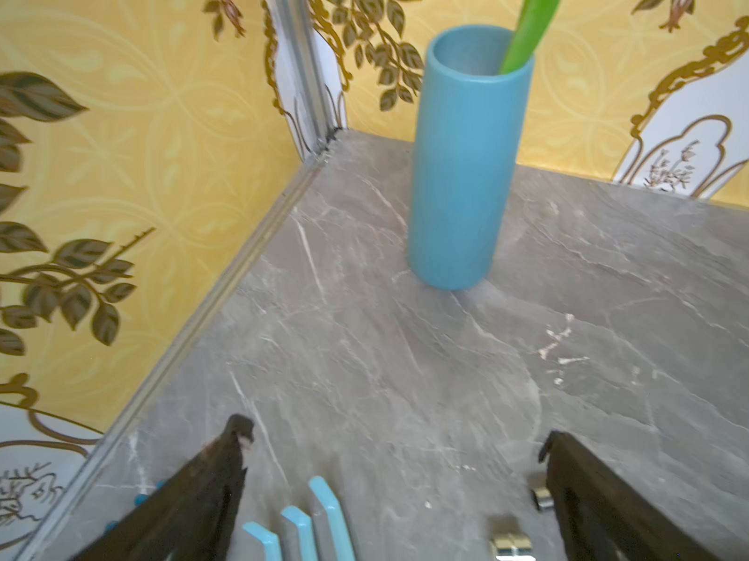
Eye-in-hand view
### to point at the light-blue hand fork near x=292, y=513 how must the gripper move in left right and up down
left by 0.075m, down by 0.180m

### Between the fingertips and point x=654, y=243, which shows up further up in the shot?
point x=654, y=243

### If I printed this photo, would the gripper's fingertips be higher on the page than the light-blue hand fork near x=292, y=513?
yes

